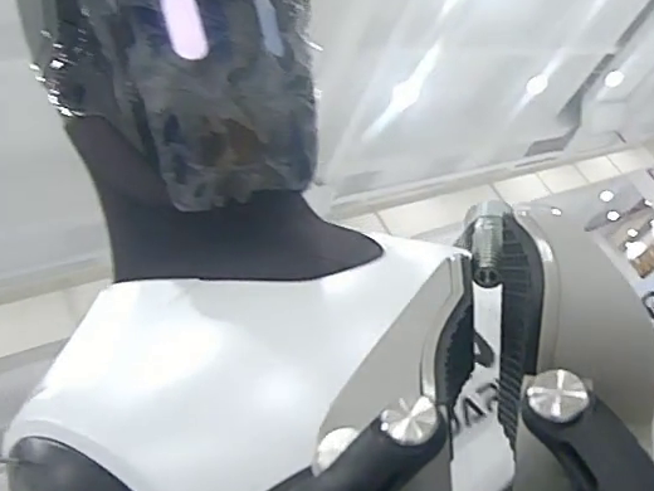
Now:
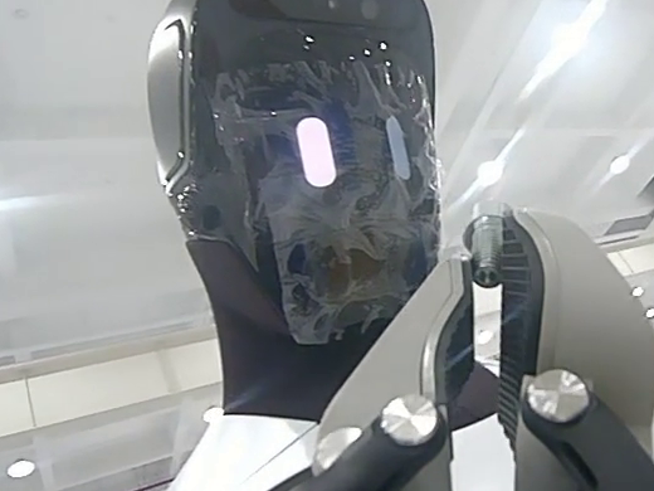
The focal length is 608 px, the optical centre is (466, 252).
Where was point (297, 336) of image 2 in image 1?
[178, 204]
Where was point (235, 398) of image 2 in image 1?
[124, 274]
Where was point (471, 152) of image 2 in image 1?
[385, 72]
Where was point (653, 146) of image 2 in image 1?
[570, 66]
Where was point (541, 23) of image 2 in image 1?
out of view
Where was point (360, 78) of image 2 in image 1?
out of view
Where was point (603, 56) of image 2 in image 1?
out of view
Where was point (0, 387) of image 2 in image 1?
out of view
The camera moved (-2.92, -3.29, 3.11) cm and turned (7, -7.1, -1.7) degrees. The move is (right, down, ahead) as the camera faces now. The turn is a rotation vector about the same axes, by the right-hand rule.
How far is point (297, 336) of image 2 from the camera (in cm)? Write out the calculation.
Match in image 1: (178, 204)
Lens distortion: too large to triangulate
Depth by eye ≈ 32.2 cm
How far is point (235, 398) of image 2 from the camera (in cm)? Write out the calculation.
Match in image 1: (124, 274)
Lens distortion: too large to triangulate
Depth by eye ≈ 32.9 cm
